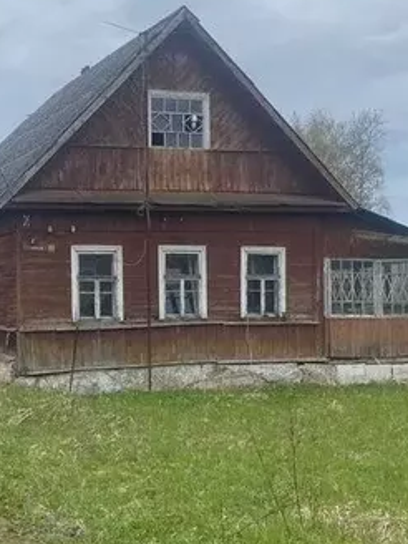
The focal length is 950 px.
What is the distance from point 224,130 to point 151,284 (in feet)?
11.0

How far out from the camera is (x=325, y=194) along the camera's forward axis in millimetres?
19083

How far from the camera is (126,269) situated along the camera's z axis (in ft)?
57.5

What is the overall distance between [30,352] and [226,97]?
6.21 meters

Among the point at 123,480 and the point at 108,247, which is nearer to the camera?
the point at 123,480

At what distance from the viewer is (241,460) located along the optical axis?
990cm

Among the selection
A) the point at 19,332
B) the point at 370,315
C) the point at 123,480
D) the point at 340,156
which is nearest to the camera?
the point at 123,480

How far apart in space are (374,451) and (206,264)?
8.16 meters

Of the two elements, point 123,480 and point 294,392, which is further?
point 294,392

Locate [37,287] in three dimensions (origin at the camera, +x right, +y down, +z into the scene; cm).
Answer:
(-298, 28, 1676)

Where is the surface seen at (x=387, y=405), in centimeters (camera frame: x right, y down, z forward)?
(283, 208, 1497)

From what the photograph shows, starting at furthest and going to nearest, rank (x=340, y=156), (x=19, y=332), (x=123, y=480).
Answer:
(x=340, y=156), (x=19, y=332), (x=123, y=480)

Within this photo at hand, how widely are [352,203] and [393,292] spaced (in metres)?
2.24

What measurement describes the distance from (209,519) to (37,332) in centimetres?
986

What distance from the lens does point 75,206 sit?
54.3ft

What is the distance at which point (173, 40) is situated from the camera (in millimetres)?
18006

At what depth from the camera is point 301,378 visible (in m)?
18.7

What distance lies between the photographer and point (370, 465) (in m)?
9.71

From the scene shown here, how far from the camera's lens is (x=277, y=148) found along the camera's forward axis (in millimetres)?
18829

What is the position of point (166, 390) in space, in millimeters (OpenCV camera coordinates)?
(-683, 2166, 17210)

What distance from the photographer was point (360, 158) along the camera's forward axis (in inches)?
1873

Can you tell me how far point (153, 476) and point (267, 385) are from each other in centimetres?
924
